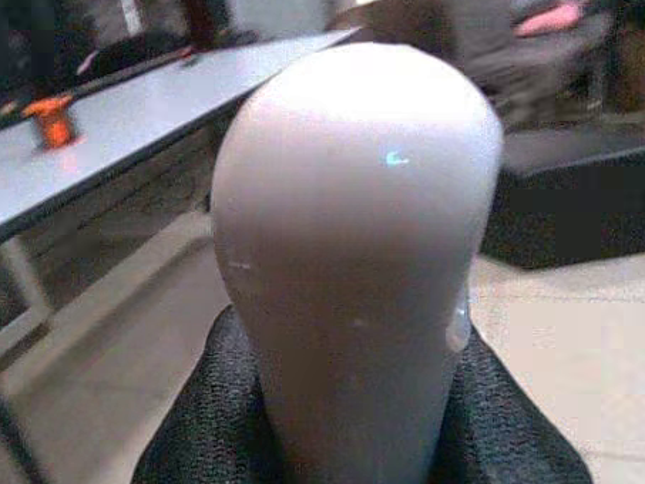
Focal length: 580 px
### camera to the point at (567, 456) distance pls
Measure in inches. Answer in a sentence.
I'd say 2.5 inches.

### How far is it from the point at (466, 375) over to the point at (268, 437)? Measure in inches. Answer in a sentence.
The distance is about 0.9 inches.

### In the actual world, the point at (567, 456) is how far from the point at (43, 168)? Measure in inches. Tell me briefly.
About 39.6 inches, straight-line.

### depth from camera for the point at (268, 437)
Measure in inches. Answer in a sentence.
That's 2.4 inches.

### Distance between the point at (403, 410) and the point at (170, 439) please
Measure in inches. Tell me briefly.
About 1.0 inches.

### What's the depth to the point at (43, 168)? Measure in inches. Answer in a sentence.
It's 36.7 inches away.

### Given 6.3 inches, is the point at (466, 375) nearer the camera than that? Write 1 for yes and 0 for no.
1

